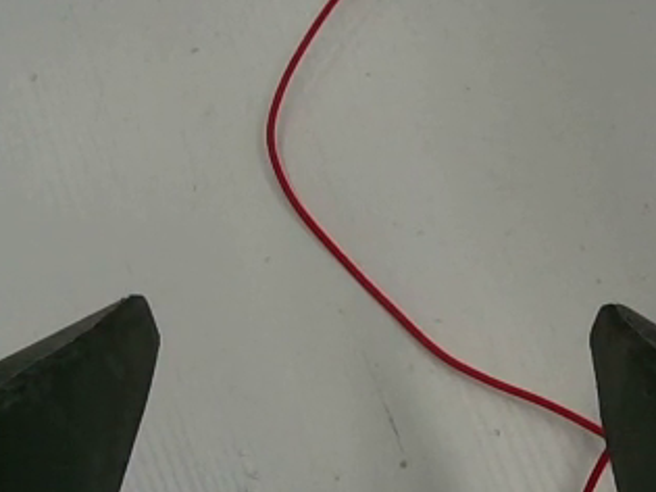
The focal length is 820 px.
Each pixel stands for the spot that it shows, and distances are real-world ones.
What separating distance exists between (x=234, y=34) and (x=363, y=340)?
13.9 cm

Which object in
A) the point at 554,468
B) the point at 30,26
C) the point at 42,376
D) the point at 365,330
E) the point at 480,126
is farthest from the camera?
the point at 30,26

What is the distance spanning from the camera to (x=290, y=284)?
12.11 inches

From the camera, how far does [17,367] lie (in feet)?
0.365

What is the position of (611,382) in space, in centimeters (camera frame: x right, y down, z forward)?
(4.9, 2.4, 13.9)

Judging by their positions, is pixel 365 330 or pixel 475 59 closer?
pixel 365 330

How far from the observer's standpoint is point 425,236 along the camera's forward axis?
30.9cm

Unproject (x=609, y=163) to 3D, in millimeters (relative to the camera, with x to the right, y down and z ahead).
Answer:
(111, -32, 312)

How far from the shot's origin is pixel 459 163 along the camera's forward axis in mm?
317

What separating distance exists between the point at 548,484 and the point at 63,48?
257 millimetres

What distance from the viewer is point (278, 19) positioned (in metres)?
0.343

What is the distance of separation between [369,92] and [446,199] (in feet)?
0.180

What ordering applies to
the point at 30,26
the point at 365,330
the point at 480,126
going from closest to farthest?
the point at 365,330, the point at 480,126, the point at 30,26

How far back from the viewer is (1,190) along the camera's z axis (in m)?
0.329

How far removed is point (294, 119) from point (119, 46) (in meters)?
0.081

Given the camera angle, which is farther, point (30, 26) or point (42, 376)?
point (30, 26)

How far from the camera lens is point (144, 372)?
0.153 metres

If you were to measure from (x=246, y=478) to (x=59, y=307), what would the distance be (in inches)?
3.73

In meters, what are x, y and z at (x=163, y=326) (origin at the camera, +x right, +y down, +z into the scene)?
(-0.060, 0.029, 0.307)

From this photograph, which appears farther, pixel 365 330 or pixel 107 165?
pixel 107 165

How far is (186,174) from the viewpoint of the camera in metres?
0.325

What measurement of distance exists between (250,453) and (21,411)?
19.5 centimetres

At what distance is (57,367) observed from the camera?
0.114 m
